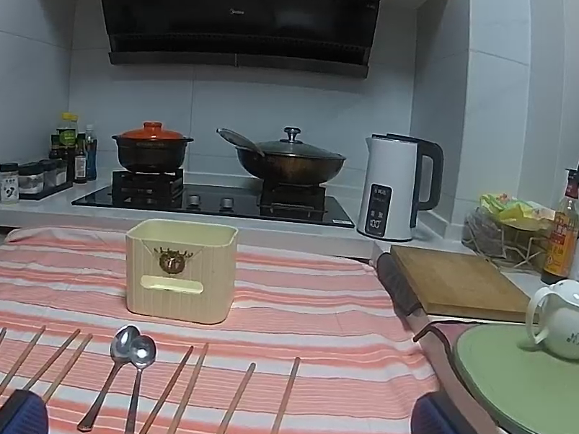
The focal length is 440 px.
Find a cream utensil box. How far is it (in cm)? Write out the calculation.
Location: (181, 265)
Edge pixels: (127, 266), (234, 275)
Size in the image = √((234 - 127)² + (275 - 266)²) = 107 px
Actual size ≈ 16.5 cm
Distance from the camera = focal length × actual size / size in the image = 440 × 16.5 / 107 = 67.9 cm
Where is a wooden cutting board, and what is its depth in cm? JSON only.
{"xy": [453, 285], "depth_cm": 66.8}
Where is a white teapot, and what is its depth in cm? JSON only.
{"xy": [565, 321], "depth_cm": 42.6}
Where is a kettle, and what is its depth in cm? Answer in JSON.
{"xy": [389, 210], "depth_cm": 97.1}
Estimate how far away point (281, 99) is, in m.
1.48
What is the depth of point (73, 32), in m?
1.47
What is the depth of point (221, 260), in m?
0.65
